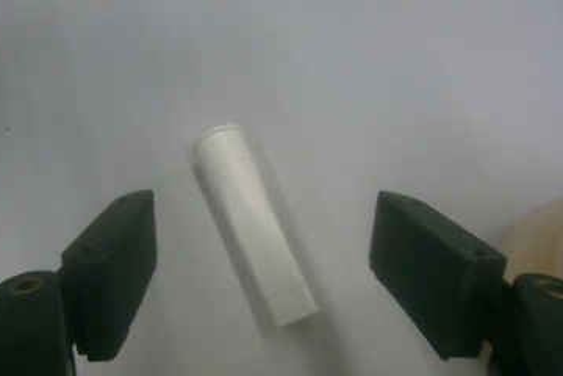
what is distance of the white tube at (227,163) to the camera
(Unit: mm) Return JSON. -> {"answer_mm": 151}
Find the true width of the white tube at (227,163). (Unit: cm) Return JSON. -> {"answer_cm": 1.9}
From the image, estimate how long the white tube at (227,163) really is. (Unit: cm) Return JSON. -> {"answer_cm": 8.8}
